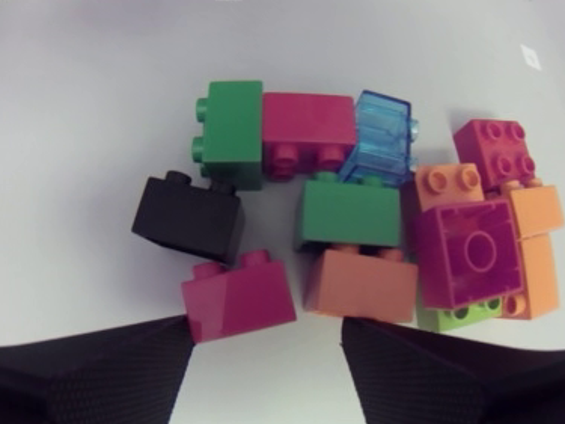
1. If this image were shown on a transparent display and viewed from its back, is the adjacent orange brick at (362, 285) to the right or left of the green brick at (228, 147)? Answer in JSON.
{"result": "left"}
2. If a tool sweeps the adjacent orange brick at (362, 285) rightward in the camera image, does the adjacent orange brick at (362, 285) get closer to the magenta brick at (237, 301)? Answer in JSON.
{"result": "no"}
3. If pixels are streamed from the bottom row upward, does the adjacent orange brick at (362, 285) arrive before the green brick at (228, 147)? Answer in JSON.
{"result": "yes"}
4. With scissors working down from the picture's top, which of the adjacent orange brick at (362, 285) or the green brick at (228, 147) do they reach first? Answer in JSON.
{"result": "the green brick"}
